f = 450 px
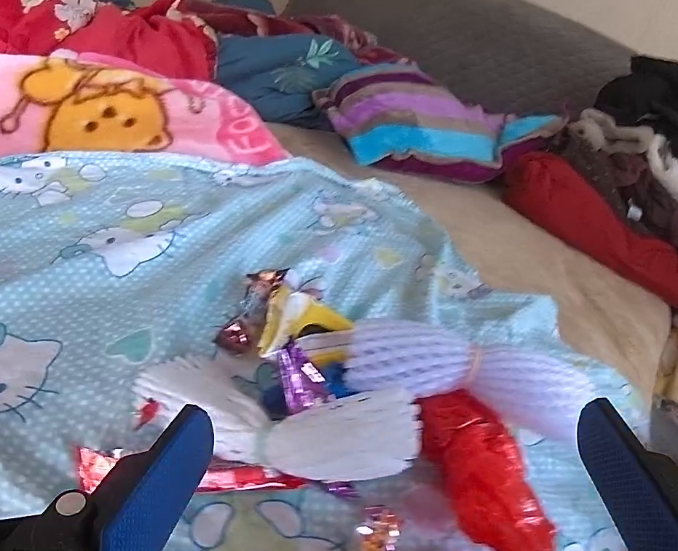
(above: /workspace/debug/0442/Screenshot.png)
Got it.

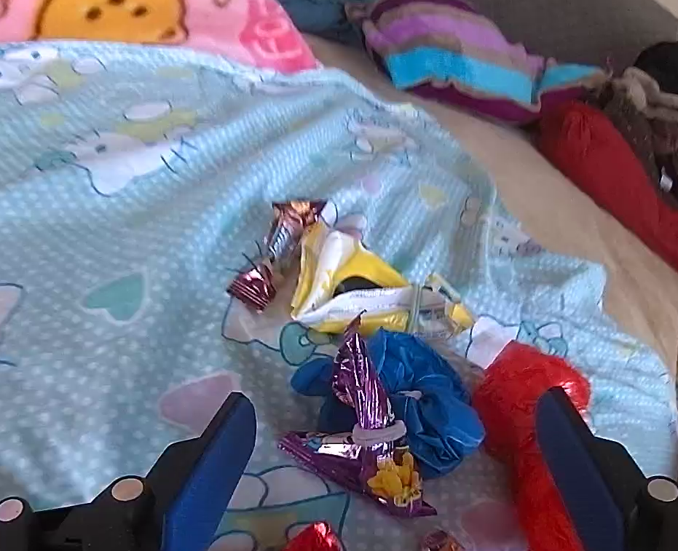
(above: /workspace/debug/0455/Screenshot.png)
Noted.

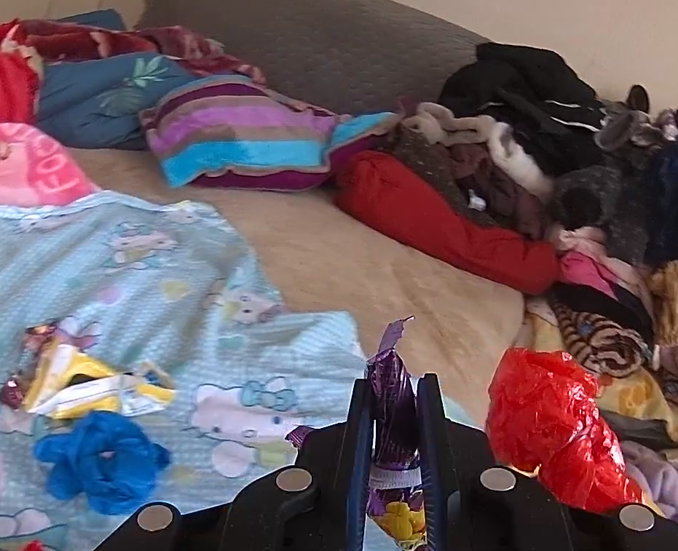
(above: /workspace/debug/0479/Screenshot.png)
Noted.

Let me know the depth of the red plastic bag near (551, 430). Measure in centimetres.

about 19 centimetres

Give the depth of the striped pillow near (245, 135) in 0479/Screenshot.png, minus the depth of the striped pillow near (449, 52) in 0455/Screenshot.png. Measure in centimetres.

14 centimetres

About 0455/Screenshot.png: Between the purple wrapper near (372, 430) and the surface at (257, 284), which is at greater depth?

the surface at (257, 284)

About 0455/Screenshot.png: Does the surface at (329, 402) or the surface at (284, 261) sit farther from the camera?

the surface at (284, 261)

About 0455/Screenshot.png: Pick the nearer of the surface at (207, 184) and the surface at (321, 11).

the surface at (207, 184)

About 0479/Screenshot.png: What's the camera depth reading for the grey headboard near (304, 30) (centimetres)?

about 155 centimetres

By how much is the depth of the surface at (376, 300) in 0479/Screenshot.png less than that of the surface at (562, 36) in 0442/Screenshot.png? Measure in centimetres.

70 centimetres

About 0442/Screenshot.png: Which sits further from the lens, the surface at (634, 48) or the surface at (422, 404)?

the surface at (634, 48)

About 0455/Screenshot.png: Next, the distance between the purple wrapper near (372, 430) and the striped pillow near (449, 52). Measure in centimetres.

about 62 centimetres

